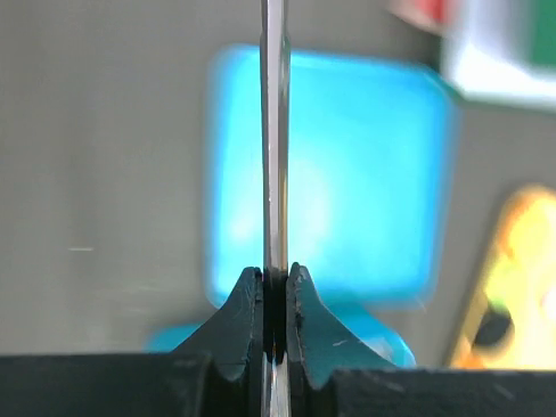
Find the distance between the surface at [300, 31] and the surface at [117, 32].
Options: 6.6 centimeters | 12.0 centimeters
-> 12.0 centimeters
I want to know how far the surface at [155, 139] is from the camera.
Options: 28.9 centimeters | 13.6 centimeters
-> 28.9 centimeters
Of the two, the surface at [418, 326] and the surface at [300, 31], which is closest to the camera?
Options: the surface at [300, 31] | the surface at [418, 326]
-> the surface at [300, 31]
What's the depth of the surface at [410, 180] in this frame?
Options: 17.2 centimeters | 35.8 centimeters | 74.6 centimeters | 8.2 centimeters
-> 35.8 centimeters
